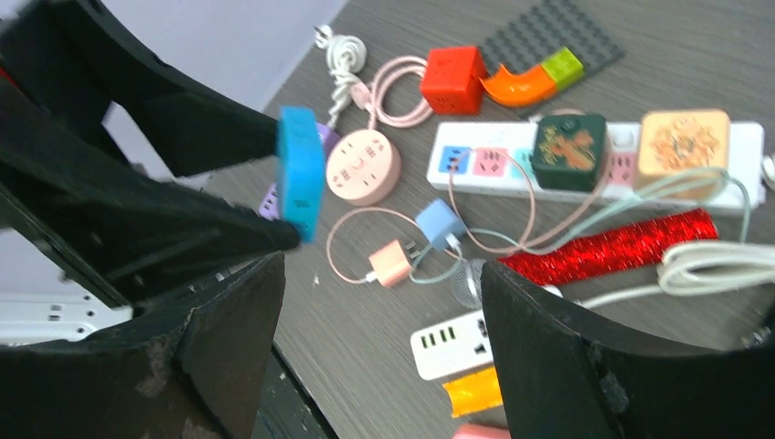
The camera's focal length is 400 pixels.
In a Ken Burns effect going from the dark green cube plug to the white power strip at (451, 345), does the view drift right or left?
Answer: left
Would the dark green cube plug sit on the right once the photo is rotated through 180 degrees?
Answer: no
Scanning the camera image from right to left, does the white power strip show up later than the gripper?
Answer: no
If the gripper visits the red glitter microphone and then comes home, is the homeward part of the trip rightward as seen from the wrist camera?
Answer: no
